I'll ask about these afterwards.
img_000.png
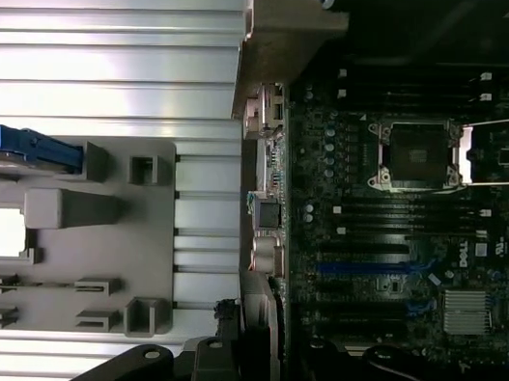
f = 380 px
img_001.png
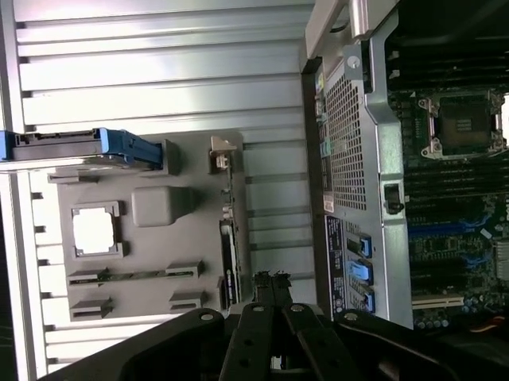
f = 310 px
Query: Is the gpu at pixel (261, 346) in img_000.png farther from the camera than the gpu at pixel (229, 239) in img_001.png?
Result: no
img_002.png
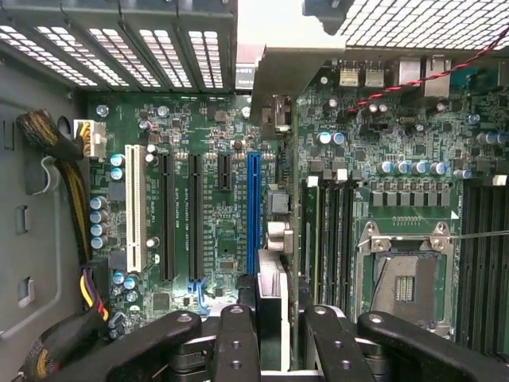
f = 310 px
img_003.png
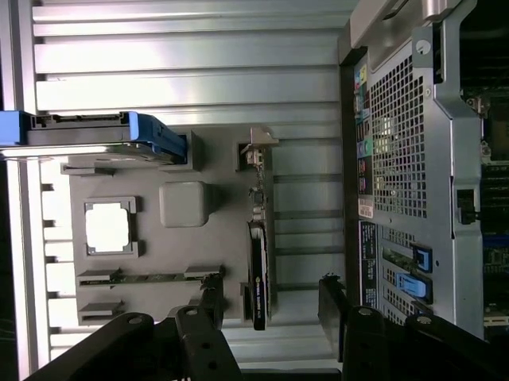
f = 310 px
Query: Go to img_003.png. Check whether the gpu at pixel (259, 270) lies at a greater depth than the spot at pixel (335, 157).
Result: no
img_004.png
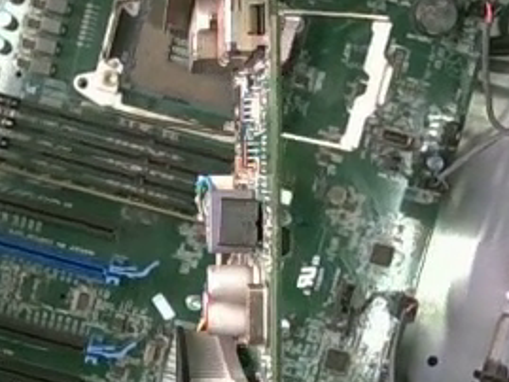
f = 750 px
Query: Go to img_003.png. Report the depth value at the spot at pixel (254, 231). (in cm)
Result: 26.6 centimeters
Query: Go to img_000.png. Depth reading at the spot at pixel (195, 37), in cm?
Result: 41.7 centimeters
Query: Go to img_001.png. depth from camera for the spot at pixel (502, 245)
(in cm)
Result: 35.0 centimeters
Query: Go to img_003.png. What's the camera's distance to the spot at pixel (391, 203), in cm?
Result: 25.1 centimeters
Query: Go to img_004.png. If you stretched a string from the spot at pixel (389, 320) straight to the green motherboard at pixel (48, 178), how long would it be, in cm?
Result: 18.7 centimeters
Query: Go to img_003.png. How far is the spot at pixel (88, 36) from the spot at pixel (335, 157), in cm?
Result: 30.2 centimeters
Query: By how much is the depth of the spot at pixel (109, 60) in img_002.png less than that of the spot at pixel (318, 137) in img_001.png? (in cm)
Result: 19.3 centimeters
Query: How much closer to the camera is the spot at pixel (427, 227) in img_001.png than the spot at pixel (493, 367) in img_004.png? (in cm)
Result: 5.7 centimeters
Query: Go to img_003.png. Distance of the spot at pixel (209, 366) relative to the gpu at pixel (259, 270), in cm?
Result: 19.0 centimeters
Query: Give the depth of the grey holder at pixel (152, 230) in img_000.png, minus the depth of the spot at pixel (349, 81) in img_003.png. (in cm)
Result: 8.2 centimeters
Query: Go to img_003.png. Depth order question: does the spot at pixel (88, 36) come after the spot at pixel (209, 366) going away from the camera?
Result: yes
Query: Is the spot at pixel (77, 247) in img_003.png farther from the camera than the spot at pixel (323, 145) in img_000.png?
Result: no
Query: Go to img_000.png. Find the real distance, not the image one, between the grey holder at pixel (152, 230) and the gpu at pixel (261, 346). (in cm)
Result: 30.6 centimeters
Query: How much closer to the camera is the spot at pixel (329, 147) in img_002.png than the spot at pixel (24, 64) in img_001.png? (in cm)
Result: 13.9 centimeters
